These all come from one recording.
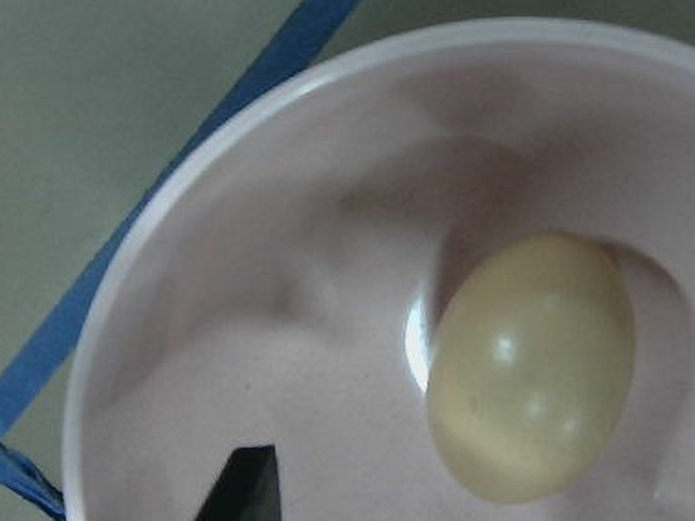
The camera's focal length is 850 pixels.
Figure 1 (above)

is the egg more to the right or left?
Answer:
right
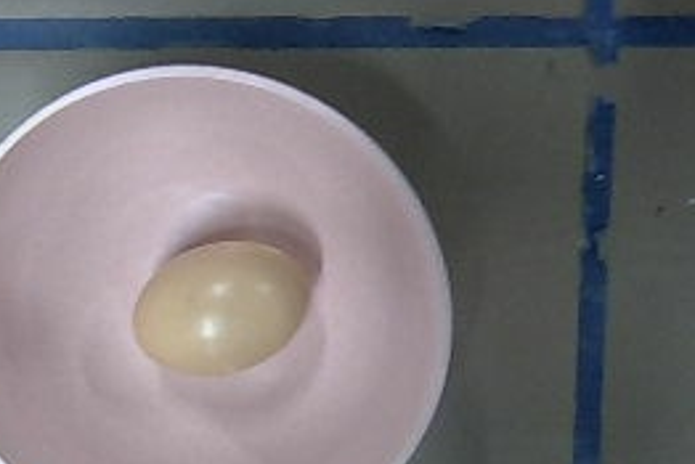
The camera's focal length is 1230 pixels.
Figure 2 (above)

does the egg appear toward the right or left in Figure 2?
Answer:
left
